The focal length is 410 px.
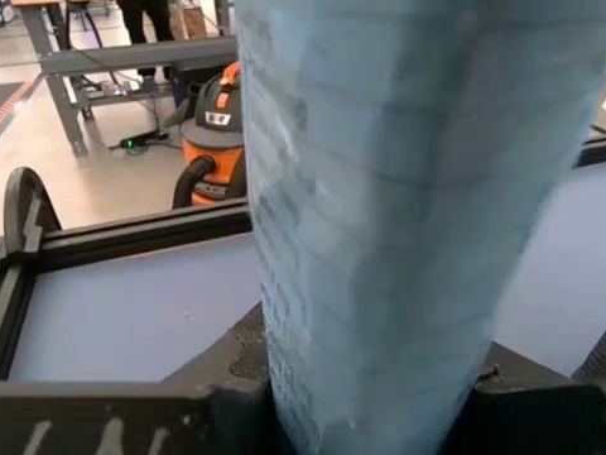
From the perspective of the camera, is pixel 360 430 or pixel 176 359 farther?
pixel 176 359

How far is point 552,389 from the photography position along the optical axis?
4.1 cm

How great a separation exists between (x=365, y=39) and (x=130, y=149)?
2.72m

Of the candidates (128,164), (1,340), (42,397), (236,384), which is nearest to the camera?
(42,397)

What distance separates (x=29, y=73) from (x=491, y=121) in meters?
4.38

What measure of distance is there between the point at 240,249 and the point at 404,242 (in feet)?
0.85

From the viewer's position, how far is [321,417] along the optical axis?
0.199 feet

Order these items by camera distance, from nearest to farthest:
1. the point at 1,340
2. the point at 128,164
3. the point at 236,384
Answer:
the point at 236,384
the point at 1,340
the point at 128,164

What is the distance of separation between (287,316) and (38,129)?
3.29 meters

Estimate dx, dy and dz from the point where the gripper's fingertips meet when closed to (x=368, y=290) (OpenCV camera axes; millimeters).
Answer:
(-1, -12, -59)

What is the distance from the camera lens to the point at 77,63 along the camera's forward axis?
2.36 m

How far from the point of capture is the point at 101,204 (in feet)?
6.62

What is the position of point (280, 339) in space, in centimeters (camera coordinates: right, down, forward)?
(-0.3, 1.7, 6.3)

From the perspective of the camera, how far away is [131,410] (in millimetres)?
34

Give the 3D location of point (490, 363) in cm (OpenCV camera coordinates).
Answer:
(2.9, 2.1, 6.2)

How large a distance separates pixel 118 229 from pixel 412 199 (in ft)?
0.97

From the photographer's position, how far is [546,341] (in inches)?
9.06

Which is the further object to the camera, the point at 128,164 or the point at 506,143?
the point at 128,164

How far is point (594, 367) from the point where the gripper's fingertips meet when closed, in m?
0.14

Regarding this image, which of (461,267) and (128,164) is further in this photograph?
(128,164)

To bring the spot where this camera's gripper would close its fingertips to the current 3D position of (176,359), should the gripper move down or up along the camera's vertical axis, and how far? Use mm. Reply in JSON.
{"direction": "down", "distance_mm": 52}

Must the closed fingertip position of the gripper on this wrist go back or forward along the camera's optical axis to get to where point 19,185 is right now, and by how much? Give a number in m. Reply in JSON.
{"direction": "forward", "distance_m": 0.176}

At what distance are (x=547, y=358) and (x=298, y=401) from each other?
0.692 feet

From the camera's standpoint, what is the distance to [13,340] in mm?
228

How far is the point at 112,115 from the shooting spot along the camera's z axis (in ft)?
9.68

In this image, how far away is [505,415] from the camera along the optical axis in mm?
49

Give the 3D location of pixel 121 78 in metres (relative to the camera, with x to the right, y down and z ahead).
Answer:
(-1.294, -1.059, 2.896)
